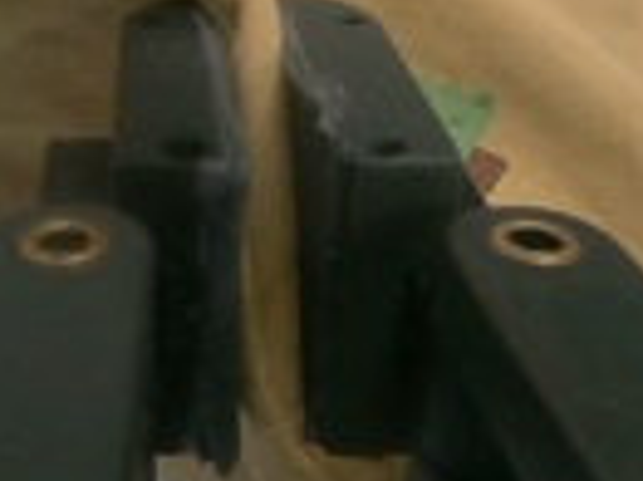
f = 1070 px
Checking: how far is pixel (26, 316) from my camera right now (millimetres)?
70 millimetres
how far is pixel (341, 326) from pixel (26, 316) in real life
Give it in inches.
1.2 inches
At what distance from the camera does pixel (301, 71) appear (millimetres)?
104 millimetres
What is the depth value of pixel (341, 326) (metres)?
0.093 metres
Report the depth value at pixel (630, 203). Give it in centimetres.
23.9 centimetres
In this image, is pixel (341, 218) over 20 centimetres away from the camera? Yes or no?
No
